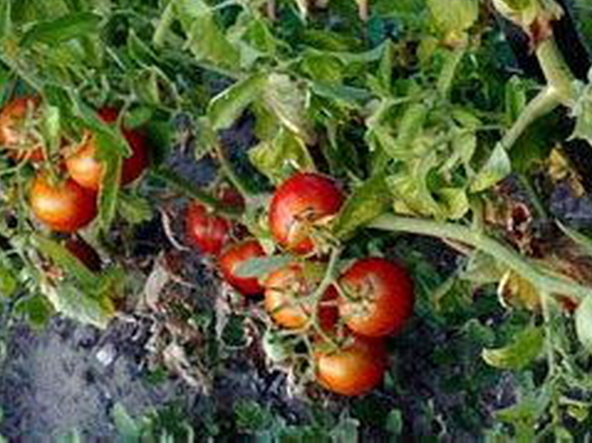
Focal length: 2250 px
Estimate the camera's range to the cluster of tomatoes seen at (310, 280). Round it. About 69 inches
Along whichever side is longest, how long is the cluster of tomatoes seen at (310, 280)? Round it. About 7 inches
